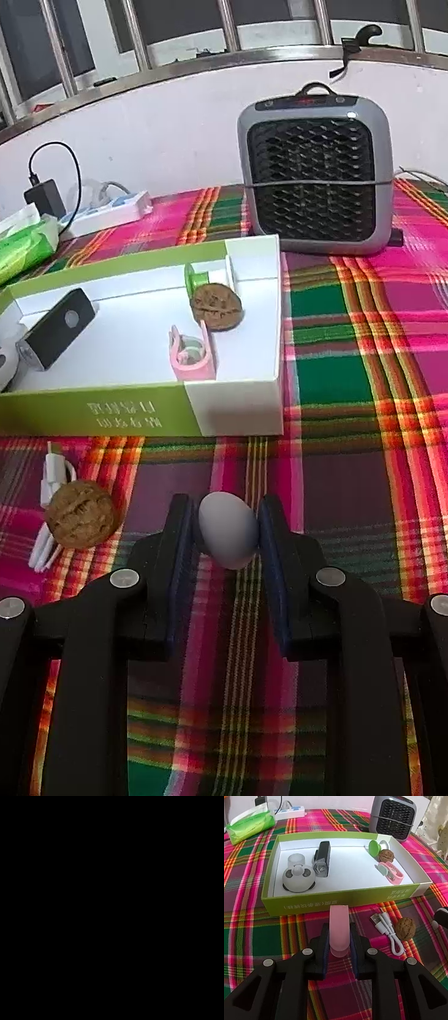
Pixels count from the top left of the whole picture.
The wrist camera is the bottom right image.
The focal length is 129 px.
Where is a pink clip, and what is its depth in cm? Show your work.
Pixel: (339, 925)
Edges: (329, 931), (349, 931)
Span in pixels = 349 − 329 = 20 px
Physical span ≈ 1.7 cm
Depth = focal length × physical span ÷ span in pixels = 129 × 1.7 ÷ 20 = 11.0 cm
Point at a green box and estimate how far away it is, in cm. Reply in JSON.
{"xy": [305, 903], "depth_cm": 13.2}
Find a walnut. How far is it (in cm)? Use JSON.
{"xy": [405, 928], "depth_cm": 13.0}
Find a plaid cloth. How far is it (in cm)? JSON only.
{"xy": [234, 929], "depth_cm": 12.0}
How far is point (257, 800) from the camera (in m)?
0.27
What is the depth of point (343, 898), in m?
0.14
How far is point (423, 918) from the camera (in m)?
0.17
